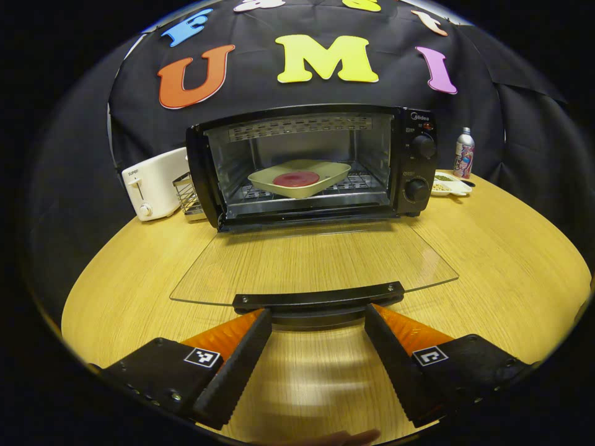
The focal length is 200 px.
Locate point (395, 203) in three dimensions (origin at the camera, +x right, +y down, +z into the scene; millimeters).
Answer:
(130, -31, 241)

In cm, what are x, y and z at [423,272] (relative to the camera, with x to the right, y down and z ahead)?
(13.3, 6.1, 17.4)

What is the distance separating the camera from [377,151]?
0.25m

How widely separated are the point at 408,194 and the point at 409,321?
0.19 metres

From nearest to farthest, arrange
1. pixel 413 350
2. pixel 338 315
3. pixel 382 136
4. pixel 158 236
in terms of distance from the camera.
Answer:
pixel 413 350 < pixel 338 315 < pixel 382 136 < pixel 158 236

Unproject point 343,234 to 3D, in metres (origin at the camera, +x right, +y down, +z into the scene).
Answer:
(0.060, 0.017, 0.257)

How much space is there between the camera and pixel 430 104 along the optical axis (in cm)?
45.4

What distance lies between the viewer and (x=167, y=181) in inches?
14.33

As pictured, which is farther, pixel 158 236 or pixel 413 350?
pixel 158 236

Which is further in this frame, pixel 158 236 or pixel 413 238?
pixel 158 236

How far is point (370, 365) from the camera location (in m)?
0.10

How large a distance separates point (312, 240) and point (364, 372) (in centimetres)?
18.6

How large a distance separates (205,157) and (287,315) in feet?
0.73

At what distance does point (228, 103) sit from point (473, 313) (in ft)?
2.48

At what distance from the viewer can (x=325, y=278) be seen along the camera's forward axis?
193 mm

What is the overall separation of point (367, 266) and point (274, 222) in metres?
0.14

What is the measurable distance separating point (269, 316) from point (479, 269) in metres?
0.24

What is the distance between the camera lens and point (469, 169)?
369 mm

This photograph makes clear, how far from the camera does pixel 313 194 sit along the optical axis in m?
0.28

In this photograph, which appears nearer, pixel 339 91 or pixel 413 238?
pixel 413 238

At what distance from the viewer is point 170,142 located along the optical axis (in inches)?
21.15

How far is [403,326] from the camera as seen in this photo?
0.09 m

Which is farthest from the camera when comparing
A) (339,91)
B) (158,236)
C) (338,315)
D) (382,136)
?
(339,91)
